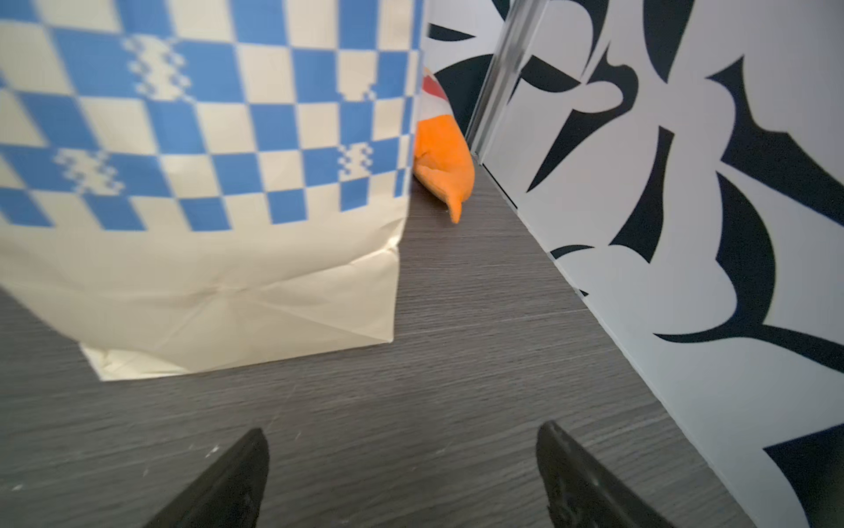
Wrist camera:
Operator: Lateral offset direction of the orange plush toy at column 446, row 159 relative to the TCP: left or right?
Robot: Right.
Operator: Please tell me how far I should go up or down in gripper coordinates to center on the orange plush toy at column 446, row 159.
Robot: 4.3 centimeters up.
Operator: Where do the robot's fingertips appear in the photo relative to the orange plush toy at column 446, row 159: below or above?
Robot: Below.
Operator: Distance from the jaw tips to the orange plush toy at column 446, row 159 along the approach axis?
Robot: Approx. 26.4 centimeters.
